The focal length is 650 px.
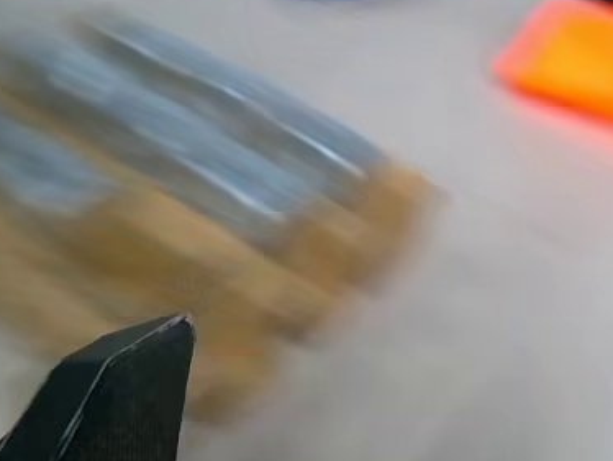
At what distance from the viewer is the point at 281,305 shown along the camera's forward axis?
20.2 centimetres

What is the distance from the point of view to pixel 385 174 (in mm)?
255

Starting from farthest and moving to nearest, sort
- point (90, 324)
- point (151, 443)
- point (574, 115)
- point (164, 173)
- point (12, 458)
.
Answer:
point (574, 115) > point (164, 173) > point (90, 324) > point (151, 443) > point (12, 458)

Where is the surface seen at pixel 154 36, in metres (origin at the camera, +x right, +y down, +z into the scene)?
(-0.065, -0.083, 0.296)

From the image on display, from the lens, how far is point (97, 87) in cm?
25.6

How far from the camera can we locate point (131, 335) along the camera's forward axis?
87mm

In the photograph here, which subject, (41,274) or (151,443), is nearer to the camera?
(151,443)

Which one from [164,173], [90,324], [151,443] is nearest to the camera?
[151,443]

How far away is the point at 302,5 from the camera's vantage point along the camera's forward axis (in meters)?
0.479

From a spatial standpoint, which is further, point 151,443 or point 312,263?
point 312,263

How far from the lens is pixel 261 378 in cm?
20.5

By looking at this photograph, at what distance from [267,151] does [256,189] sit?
0.141 ft

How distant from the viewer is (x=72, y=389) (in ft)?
0.231

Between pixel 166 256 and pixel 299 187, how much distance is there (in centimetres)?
5.2

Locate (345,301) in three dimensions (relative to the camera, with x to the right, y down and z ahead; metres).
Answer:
(0.015, 0.028, 0.254)

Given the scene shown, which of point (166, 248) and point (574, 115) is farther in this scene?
point (574, 115)

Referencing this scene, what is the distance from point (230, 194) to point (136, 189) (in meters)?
0.033

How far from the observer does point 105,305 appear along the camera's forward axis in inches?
7.49

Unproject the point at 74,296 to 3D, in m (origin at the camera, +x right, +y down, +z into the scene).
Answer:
(-0.066, 0.019, 0.192)

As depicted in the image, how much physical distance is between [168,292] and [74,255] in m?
0.031

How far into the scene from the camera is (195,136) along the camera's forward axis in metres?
0.244

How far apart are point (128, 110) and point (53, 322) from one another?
87 mm

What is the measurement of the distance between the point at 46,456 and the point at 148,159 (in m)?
0.188
